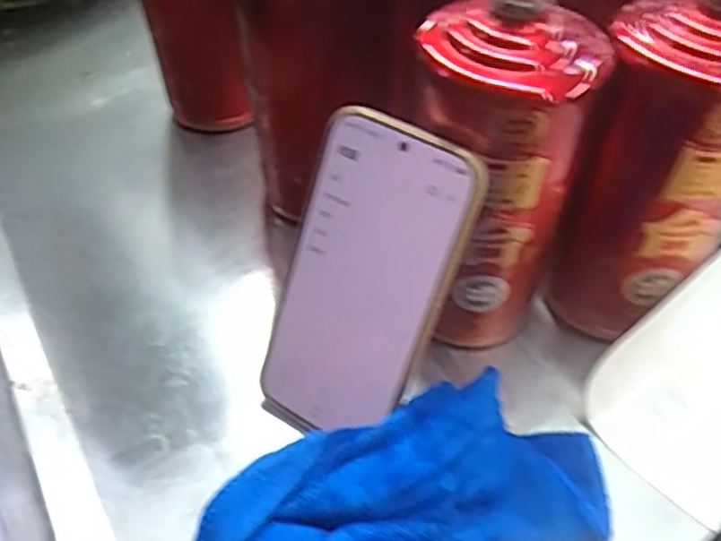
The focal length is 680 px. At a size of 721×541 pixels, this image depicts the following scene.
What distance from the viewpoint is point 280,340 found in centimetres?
34.4

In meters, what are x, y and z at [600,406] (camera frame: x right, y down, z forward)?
(0.121, 0.068, 0.344)

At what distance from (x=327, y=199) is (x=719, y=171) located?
0.554ft

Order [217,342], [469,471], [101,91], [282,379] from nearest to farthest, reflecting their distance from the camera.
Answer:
[469,471], [282,379], [217,342], [101,91]

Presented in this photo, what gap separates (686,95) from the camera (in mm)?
291

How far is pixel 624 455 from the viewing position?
348 mm

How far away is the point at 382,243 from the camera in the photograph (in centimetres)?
30.7

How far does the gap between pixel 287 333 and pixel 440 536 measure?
0.389ft

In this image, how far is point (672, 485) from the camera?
35.0cm

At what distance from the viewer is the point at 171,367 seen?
0.379 meters

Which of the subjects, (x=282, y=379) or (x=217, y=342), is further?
(x=217, y=342)

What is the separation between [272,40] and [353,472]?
237 mm

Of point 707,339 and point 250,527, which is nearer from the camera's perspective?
point 250,527

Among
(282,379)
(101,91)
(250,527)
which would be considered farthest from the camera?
(101,91)

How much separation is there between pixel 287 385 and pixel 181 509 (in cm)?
7.6

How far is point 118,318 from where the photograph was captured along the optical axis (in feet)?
1.323

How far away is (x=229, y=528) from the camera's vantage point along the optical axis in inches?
10.91

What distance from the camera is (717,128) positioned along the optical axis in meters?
0.275

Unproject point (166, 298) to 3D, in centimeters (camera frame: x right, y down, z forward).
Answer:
(-11.7, 1.7, 41.1)

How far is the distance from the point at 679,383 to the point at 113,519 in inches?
11.61

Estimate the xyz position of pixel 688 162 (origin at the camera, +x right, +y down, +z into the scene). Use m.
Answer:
(0.138, -0.045, 0.288)

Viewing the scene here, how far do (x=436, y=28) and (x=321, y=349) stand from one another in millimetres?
159

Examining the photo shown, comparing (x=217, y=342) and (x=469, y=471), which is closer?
(x=469, y=471)
